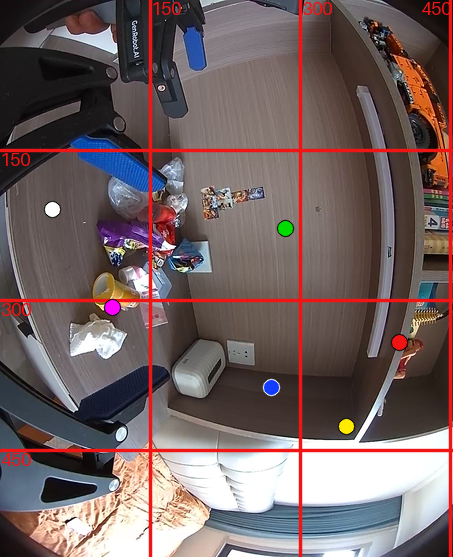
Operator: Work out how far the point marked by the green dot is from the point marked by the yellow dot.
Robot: Looks like 50.8 cm.
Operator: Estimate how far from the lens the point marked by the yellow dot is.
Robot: Roughly 35.7 cm.
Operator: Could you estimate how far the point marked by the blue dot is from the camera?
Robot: I'd estimate 55.4 cm.
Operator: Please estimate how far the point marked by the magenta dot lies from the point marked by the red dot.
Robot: 50.5 cm or so.
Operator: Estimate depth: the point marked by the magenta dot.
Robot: 37.4 cm, roughly.
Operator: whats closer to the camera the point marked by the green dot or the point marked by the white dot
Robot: The point marked by the white dot.
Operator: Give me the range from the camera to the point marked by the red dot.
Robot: It's roughly 23.3 cm from the lens.
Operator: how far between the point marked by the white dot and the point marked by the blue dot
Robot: About 66.7 cm, straight-line.
